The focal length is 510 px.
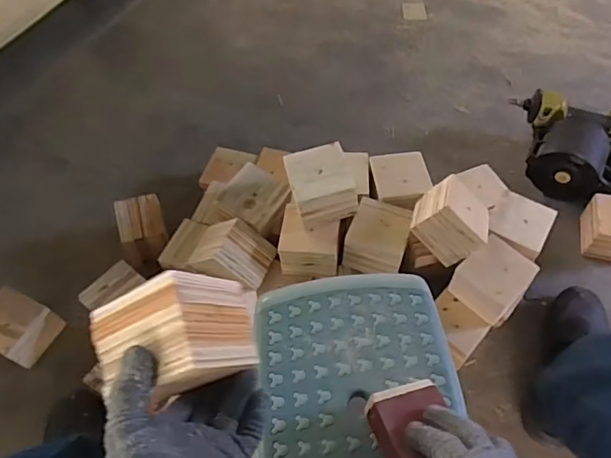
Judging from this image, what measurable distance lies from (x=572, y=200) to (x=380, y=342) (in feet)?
2.079

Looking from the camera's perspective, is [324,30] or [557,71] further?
[324,30]

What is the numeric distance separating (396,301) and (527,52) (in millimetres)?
975

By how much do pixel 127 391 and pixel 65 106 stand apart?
109.1 cm

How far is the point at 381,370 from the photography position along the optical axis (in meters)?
0.561

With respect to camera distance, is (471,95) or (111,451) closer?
(111,451)

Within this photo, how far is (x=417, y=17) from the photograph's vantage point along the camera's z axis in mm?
1393

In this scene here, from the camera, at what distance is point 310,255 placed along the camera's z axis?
830 mm

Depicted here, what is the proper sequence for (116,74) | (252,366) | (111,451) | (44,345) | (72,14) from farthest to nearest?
(72,14), (116,74), (44,345), (252,366), (111,451)

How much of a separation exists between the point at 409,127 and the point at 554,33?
512mm

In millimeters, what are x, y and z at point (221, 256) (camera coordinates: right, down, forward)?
(-130, 43, 812)

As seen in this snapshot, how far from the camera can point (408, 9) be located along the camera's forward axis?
142.5 centimetres

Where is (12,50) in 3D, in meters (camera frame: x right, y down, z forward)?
(-0.770, -0.471, 1.407)

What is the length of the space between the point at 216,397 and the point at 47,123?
1053 mm

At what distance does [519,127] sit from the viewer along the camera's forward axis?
1.147 metres

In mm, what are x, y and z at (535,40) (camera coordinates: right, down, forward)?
(600, -492, 1303)

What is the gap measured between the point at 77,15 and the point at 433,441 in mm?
1558

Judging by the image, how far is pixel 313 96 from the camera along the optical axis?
1.260 metres

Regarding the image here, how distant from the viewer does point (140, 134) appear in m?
1.251

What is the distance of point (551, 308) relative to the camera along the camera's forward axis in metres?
0.846

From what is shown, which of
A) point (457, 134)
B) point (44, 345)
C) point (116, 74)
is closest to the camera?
point (44, 345)

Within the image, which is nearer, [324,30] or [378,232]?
[378,232]

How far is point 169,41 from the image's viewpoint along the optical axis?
4.591 feet
